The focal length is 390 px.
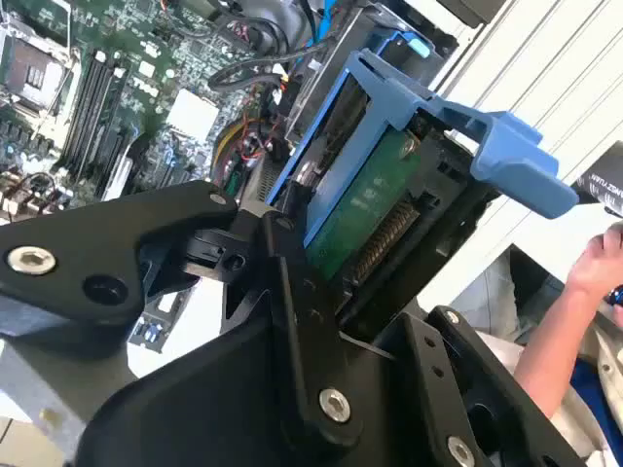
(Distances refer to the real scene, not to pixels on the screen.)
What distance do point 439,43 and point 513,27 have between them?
0.648 feet

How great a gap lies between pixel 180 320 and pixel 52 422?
410 mm

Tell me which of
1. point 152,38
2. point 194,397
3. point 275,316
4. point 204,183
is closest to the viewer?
point 194,397

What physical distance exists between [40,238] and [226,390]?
0.043 metres

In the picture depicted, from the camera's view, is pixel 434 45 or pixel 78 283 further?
pixel 434 45

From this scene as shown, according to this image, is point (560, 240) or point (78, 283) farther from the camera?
point (560, 240)

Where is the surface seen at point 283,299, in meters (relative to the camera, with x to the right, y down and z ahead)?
(-0.006, 0.014, 0.082)

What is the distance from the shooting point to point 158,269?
0.103 metres

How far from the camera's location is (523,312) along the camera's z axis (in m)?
0.965

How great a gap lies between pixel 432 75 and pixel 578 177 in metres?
0.369

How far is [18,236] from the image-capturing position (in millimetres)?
66

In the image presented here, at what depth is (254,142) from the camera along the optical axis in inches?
16.27

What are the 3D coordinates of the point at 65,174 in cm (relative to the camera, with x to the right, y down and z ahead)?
(-28.3, -6.6, 44.2)

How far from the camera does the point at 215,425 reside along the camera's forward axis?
5.9cm

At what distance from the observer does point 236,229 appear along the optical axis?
0.112 metres

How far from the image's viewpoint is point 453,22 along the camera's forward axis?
0.248 meters

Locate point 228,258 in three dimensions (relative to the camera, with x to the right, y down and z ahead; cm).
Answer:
(-2.4, 0.8, 11.2)

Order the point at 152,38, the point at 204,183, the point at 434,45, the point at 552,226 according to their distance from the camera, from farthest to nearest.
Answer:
the point at 552,226 → the point at 152,38 → the point at 434,45 → the point at 204,183

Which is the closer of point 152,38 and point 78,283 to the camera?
point 78,283

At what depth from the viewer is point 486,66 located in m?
0.418

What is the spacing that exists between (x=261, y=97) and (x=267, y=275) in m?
0.337

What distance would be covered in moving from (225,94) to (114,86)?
11.2cm

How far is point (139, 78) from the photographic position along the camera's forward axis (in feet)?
1.327
